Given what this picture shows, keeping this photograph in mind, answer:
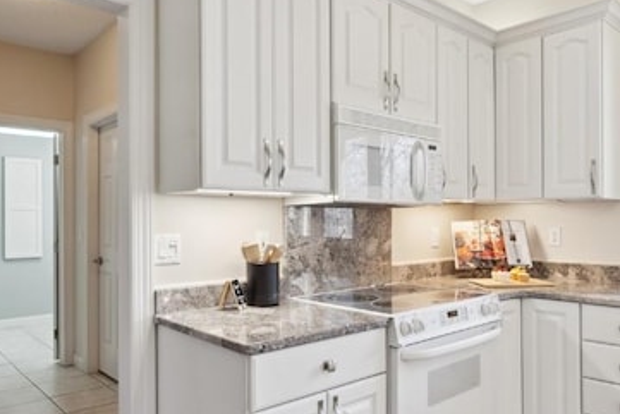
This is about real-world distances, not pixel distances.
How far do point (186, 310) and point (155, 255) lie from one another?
257mm

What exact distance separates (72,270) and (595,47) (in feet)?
13.9

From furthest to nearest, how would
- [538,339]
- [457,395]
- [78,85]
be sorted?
[78,85] → [538,339] → [457,395]

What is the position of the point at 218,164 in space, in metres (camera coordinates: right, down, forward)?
(-0.32, -0.15, 1.90)

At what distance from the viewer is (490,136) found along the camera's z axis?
320cm

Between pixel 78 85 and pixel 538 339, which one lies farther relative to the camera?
pixel 78 85

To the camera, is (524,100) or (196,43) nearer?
(196,43)

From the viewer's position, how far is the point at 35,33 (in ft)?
13.5

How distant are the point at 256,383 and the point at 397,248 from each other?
5.69 feet

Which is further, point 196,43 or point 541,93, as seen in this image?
point 541,93

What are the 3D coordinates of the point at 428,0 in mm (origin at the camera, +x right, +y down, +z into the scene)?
(600, -1034, 2722)

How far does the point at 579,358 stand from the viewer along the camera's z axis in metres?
2.51

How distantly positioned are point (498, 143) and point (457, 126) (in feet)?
1.37

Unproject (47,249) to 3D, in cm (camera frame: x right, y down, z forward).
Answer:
(-346, 58, 702)

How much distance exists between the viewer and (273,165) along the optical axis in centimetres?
205

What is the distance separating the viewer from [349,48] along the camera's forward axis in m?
2.35

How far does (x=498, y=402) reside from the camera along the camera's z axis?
2.54 m

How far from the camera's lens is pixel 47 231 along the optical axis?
23.1ft

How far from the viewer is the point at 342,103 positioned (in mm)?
2302

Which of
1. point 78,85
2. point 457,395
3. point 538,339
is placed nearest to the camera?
point 457,395

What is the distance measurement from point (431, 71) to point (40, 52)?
338cm

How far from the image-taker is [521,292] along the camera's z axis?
2.66m

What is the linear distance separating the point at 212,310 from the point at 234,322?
28 centimetres
